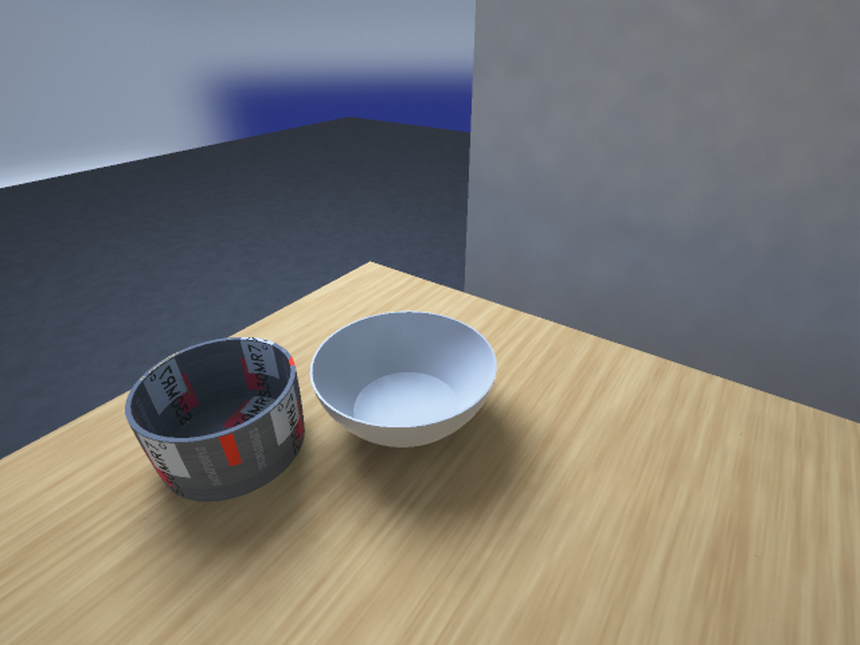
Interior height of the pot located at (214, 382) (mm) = 64
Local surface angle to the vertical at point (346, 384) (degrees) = 39
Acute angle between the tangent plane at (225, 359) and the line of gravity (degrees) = 1
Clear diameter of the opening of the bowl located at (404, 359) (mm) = 152
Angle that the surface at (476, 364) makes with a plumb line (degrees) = 28
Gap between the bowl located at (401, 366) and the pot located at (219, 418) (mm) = 10
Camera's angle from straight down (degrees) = 57
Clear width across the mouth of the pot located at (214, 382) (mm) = 113
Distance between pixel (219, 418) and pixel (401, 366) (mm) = 171
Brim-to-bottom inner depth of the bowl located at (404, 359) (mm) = 52
